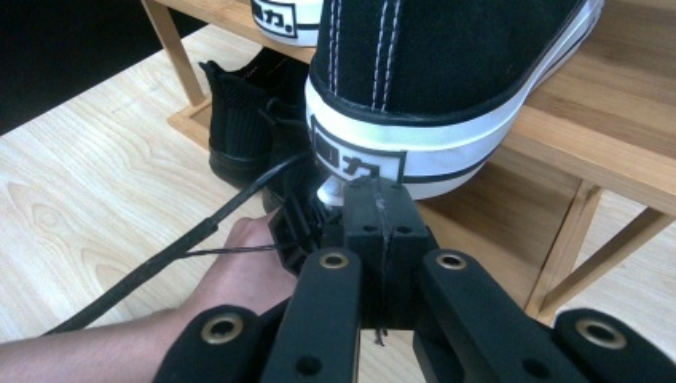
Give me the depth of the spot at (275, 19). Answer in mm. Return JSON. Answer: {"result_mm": 181}
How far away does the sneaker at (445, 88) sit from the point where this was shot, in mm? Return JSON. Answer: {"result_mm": 117}
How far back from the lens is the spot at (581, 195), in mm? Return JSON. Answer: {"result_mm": 344}
